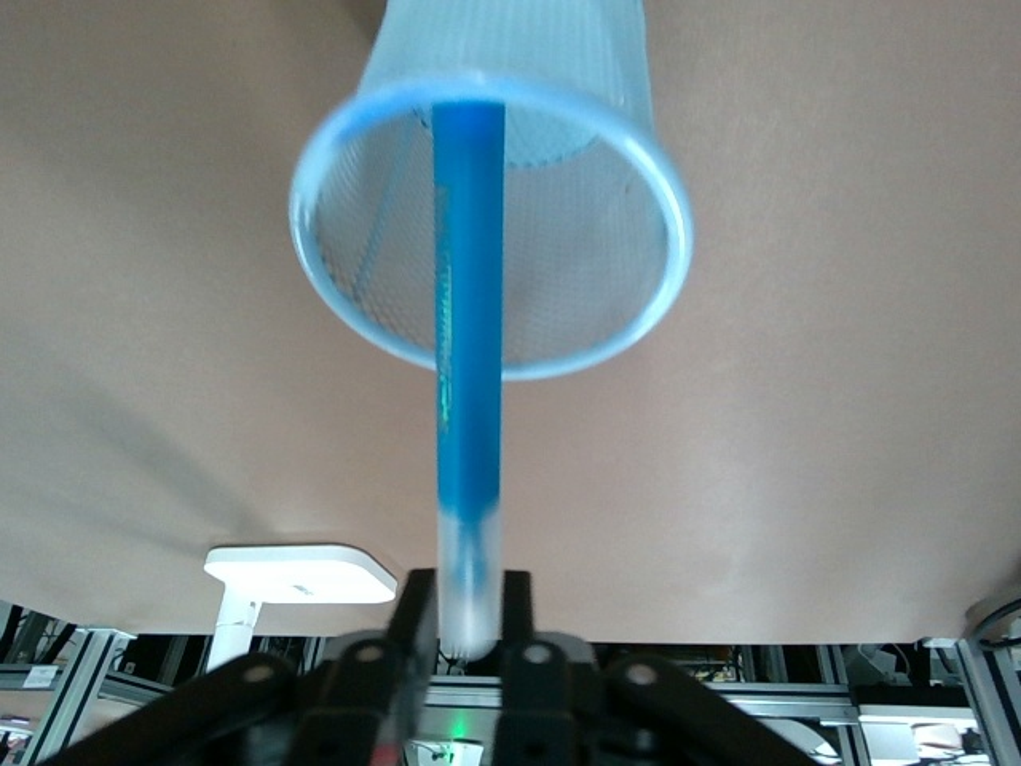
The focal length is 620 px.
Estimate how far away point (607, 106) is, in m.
0.11
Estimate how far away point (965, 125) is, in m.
0.21
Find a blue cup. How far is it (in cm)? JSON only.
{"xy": [638, 270], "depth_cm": 16.1}
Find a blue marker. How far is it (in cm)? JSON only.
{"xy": [463, 319], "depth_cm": 12.2}
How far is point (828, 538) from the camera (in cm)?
48.4
